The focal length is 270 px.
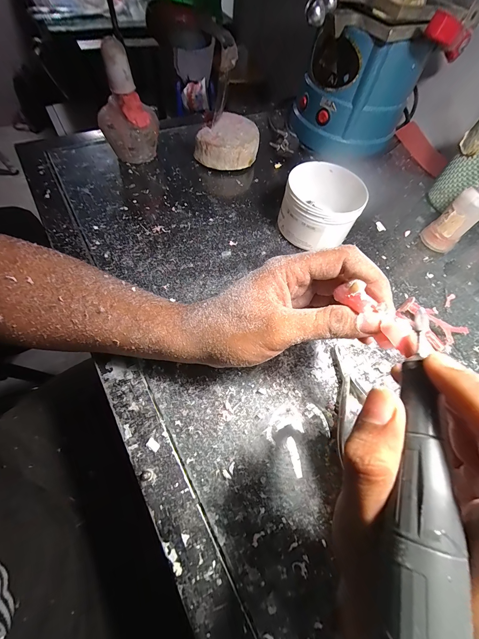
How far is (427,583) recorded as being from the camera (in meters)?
0.087

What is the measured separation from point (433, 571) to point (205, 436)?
0.162 m

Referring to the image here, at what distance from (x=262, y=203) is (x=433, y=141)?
1.314ft

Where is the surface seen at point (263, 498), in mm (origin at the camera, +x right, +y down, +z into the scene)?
(18, 137, 205)

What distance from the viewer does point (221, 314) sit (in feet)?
0.590

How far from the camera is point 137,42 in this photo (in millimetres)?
611

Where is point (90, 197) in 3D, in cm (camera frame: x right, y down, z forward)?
(-19.2, -15.7, 34.5)

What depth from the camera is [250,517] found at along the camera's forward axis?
198 millimetres

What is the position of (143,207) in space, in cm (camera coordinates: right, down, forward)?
(-12.3, -14.4, 34.5)

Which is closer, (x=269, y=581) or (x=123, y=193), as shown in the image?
(x=269, y=581)

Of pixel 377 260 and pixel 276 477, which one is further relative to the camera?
pixel 377 260

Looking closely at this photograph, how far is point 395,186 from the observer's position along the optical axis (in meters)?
0.432

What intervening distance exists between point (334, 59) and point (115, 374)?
18.51 inches

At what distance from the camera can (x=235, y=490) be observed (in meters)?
0.206

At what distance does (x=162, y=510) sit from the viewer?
0.644 ft

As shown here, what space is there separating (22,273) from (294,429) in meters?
0.253

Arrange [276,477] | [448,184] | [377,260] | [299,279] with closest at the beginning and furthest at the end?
1. [299,279]
2. [276,477]
3. [377,260]
4. [448,184]

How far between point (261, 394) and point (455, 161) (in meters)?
0.414

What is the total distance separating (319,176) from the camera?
334mm

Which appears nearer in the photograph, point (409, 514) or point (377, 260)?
point (409, 514)

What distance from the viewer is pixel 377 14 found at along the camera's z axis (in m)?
0.313

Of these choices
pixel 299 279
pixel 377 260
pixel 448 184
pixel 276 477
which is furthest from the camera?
pixel 448 184

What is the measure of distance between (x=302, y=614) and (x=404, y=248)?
38.5 cm
